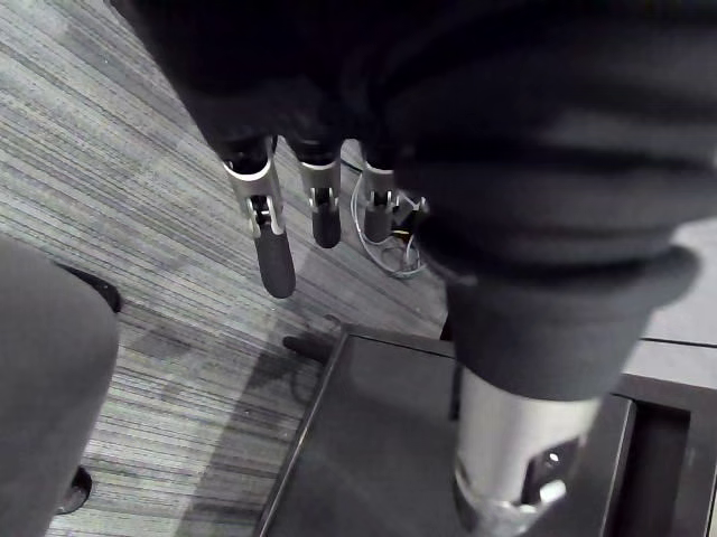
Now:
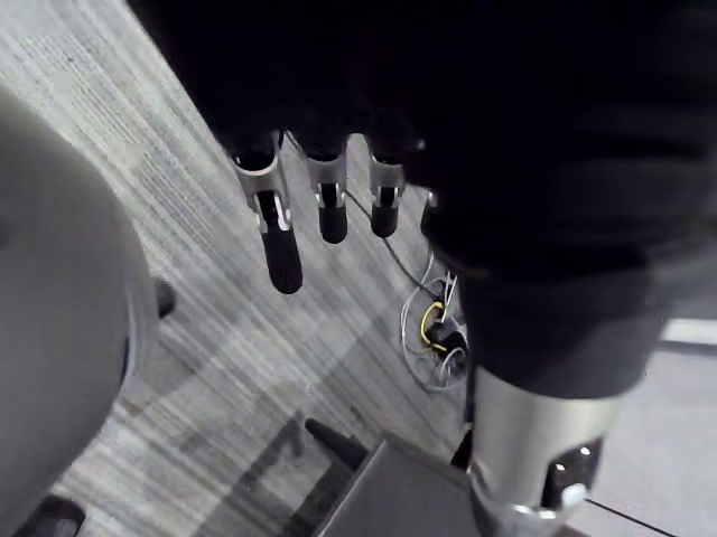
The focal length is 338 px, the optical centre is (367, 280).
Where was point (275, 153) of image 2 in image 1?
on the gripper
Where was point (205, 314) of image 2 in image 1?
[126, 269]
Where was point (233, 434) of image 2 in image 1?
[210, 372]
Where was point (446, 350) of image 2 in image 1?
[408, 233]
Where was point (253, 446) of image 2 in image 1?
[237, 377]
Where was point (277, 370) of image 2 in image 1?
[233, 302]
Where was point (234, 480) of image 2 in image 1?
[230, 410]
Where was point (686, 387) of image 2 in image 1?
hidden
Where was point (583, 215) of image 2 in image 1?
on the gripper
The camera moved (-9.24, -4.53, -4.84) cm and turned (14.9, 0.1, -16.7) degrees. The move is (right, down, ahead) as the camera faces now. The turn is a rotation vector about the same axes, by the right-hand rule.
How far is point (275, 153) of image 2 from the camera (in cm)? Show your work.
Same point in image 1: it moves with the camera, so can't triangulate
Depth by eye ≈ 9.4 cm
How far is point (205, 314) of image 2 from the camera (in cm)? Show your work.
Same point in image 1: (126, 269)
Lens distortion: small
Corrected for the turn = (126, 269) rotated by (-14.9, -0.1, 16.7) degrees = (126, 287)
Parallax in x = 126 - 205 = -79 px
Pixels from centre = 126 - 367 = -241 px
Depth = (focal length · move right - pixels from centre · move ahead) / parallax = (338 · (-9.24) - (-241) · (-4.84)) / (-79) = (-3123.12 - 1166.44) / (-79) = -4289.56 / (-79) = 54.3 cm
